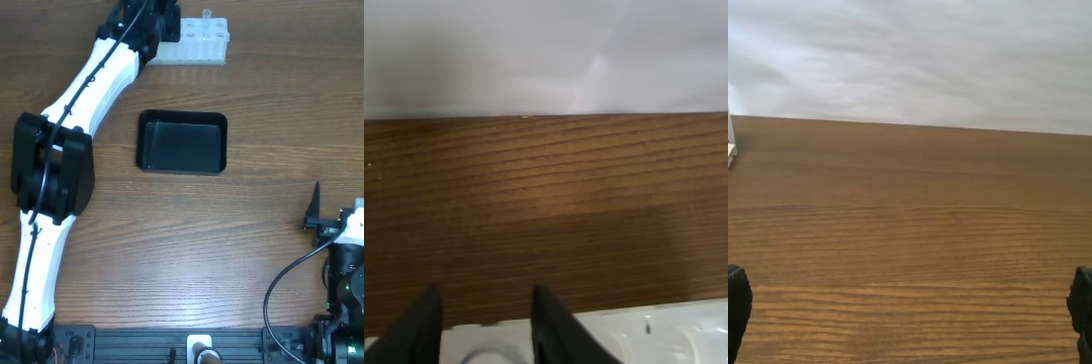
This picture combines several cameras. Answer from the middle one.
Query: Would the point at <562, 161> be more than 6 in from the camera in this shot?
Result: Yes.
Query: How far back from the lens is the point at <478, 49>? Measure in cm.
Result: 19.1
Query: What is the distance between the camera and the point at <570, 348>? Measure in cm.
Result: 6.3
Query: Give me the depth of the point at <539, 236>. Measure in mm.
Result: 219
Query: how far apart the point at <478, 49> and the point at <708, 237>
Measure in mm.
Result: 198
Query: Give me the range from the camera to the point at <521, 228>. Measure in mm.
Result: 218
